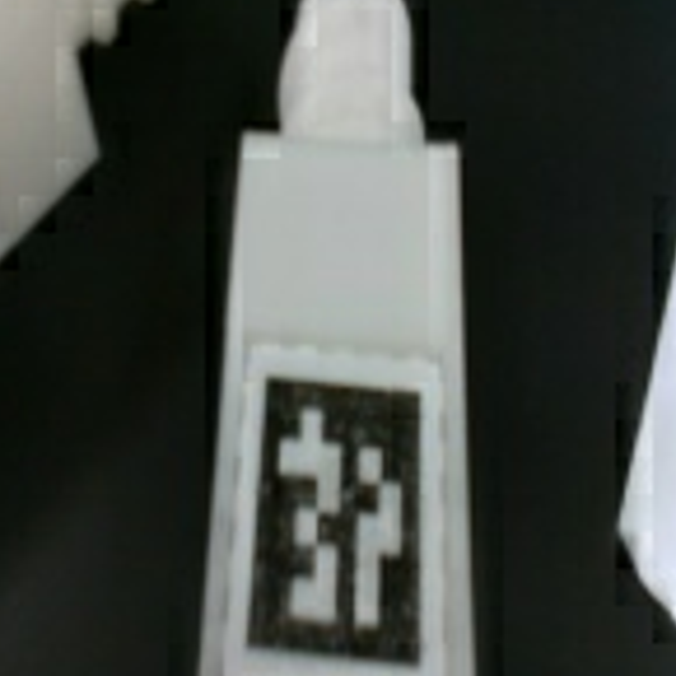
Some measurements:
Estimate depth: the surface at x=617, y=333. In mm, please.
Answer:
131 millimeters
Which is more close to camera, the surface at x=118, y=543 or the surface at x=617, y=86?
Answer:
the surface at x=118, y=543
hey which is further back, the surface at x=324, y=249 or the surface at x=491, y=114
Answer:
the surface at x=491, y=114
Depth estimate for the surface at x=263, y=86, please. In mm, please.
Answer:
147 millimeters
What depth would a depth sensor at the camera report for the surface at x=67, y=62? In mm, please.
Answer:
129 millimeters
